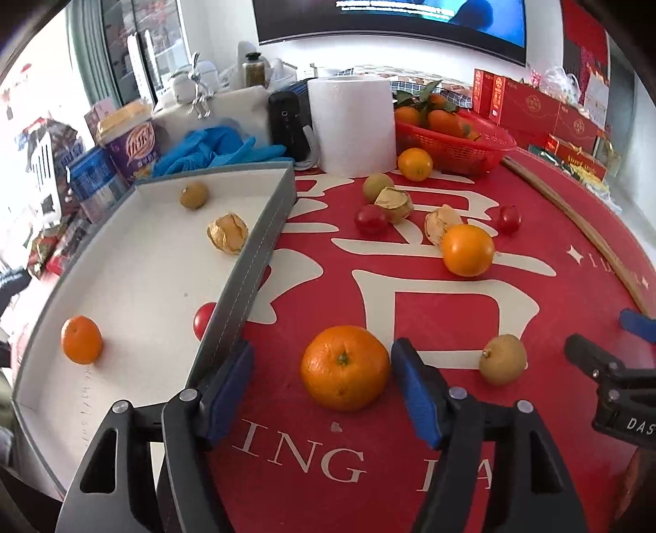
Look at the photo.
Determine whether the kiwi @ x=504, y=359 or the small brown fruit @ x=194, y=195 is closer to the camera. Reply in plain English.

It looks like the kiwi is nearer.

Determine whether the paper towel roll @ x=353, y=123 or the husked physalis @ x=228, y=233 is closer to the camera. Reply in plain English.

It looks like the husked physalis is nearer.

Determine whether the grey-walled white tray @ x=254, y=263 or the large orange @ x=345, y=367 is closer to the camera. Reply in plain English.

It looks like the large orange is nearer.

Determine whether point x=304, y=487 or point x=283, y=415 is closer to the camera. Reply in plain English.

It looks like point x=304, y=487 is nearer.

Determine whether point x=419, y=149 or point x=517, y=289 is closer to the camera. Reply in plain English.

It looks like point x=517, y=289 is nearer.

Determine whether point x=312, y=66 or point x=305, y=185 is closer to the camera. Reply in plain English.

It looks like point x=305, y=185 is nearer.

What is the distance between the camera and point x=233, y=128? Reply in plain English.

Roughly 23.5 cm.

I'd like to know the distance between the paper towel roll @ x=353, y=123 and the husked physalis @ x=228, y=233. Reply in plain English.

Just about 14.4 cm.

